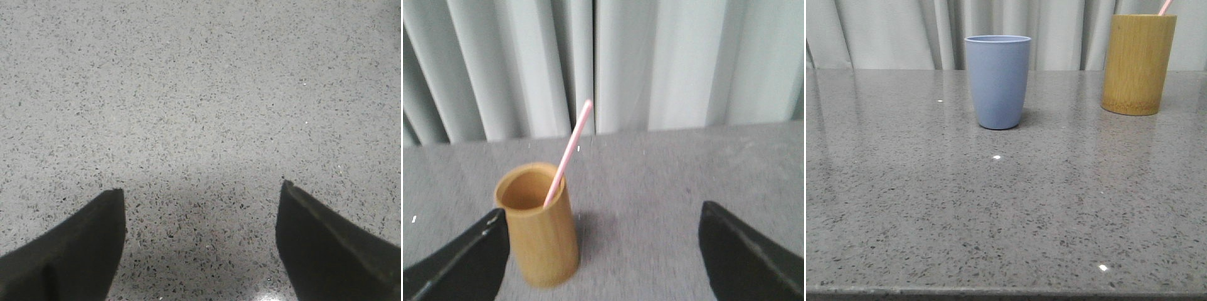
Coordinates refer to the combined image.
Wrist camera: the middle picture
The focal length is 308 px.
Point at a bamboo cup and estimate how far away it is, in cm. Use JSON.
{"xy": [535, 226], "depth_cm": 31.5}
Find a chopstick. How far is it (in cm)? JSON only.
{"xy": [567, 155], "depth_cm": 34.0}
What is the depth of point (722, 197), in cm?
48.2
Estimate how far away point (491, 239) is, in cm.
9.5
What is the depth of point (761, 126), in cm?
64.2
